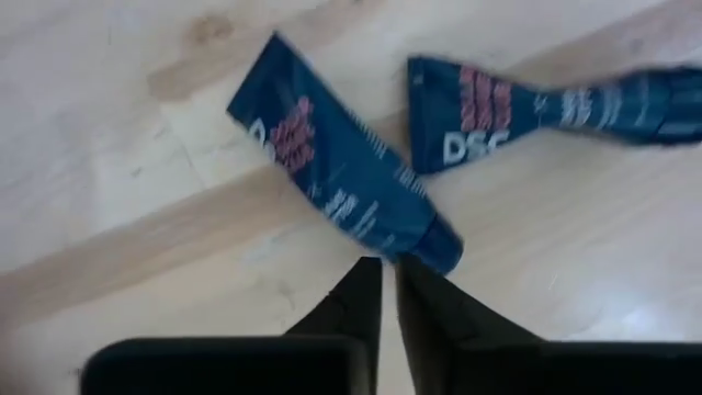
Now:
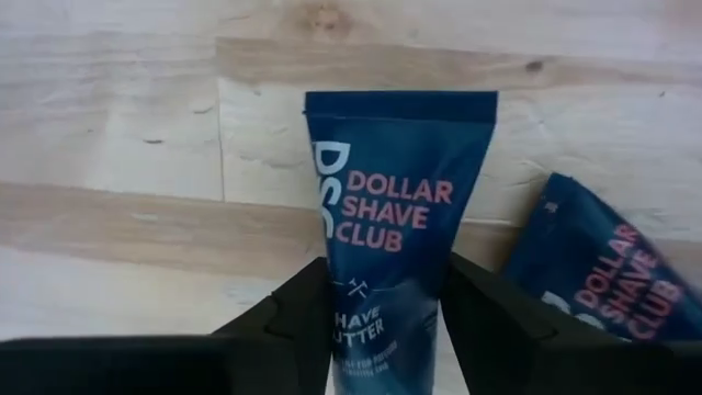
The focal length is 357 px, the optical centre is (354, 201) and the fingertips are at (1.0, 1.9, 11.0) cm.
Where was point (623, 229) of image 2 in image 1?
[464, 70]
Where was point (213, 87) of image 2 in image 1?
[158, 112]
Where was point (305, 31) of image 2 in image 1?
[202, 43]
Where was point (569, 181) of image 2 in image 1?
[418, 58]
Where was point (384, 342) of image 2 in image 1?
[365, 207]
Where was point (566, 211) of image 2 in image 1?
[427, 74]
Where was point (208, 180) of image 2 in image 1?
[187, 179]
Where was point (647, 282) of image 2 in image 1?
[490, 93]
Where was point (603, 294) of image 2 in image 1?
[475, 115]
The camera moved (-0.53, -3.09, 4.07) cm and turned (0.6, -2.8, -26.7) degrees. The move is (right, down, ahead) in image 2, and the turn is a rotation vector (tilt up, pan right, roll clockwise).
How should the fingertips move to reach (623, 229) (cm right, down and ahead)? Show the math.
Match in image 1: (464, 70)
Lens distortion: small
Without the rotation = (464, 70) rotated by (-0.6, 2.8, 26.7) degrees = (530, 140)
Disparity in x = 530 - 623 = -93 px
Pixels from centre = 530 - 354 = 176 px
Depth = (focal length × move right - pixels from centre × move ahead) / disparity = (357 × (-0.53) - 176 × 4.07) / (-93) = (-189.21 - 716.32) / (-93) = -905.53 / (-93) = 9.7 cm
Right of the camera ≈ 7.5 cm
Down from the camera ≈ 0.8 cm
From the fingertips = (right, down, depth) - fingertips = (7.5, 0.8, 9.7) - (1.0, 1.9, 11.0) = (6.5, -1.1, -1.3) cm
If I closed now, would that point be between the fingertips? no
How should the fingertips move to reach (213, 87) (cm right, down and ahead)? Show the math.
Match in image 1: (158, 112)
Lens distortion: small
Without the rotation = (158, 112) rotated by (-0.6, 2.8, 26.7) degrees = (238, 45)
Disparity in y = 45 - 87 = -42 px
Pixels from centre = 45 - 201 = -156 px
Depth = (focal length × move down - pixels from centre × move ahead) / disparity = (357 × (-3.09) - (-156) × 4.07) / (-42) = (-1103.13 - (-634.92)) / (-42) = -468.21 / (-42) = 11.1 cm
Right of the camera = (x - centre x) × depth / focal length = (213 - 354) × 11.1 / 357 = -4.4 cm
Down from the camera = (y - centre y) × depth / focal length = (87 - 201) × 11.1 / 357 = -3.5 cm
From the fingertips = (right, down, depth) - fingertips = (-4.4, -3.5, 11.1) - (1.0, 1.9, 11.0) = (-5.4, -5.4, 0.1) cm
If I closed now, would that point be between the fingertips? no
